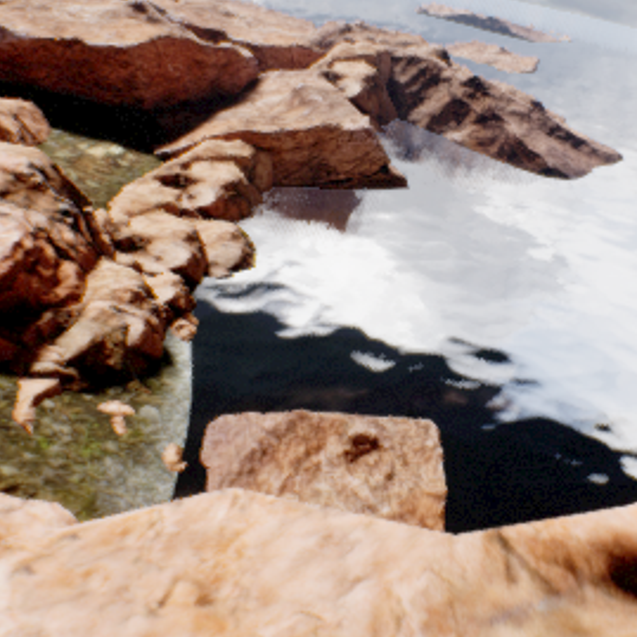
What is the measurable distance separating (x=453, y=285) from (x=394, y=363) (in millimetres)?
15346

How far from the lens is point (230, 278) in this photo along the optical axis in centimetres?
6188

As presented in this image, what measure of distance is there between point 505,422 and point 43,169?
112ft

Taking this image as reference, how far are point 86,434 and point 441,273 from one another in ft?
119

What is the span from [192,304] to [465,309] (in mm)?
21927

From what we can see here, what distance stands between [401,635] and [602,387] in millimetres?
48450

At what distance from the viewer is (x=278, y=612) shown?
10.8 m

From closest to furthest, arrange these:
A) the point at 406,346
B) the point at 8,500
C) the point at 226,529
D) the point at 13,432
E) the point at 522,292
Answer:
1. the point at 226,529
2. the point at 8,500
3. the point at 13,432
4. the point at 406,346
5. the point at 522,292

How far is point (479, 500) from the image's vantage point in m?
42.6

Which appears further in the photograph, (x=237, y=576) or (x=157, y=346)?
(x=157, y=346)

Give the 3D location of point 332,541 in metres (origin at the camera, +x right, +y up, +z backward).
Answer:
(0.31, -3.28, -11.94)

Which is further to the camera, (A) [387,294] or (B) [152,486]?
(A) [387,294]

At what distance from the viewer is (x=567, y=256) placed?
3003 inches

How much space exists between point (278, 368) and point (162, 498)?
13.6 metres

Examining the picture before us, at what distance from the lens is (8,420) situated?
40.3 metres

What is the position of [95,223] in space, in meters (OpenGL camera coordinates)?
(-14.42, 6.61, -53.44)

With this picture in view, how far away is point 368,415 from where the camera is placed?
48330 millimetres

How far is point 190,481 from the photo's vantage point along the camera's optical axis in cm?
4167

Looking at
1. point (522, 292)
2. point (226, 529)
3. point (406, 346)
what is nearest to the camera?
point (226, 529)

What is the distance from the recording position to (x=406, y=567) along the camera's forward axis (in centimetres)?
1138

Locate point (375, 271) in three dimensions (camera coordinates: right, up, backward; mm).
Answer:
(5311, 4318, -66689)

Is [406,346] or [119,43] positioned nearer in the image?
[406,346]

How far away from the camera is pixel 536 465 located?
45.9m
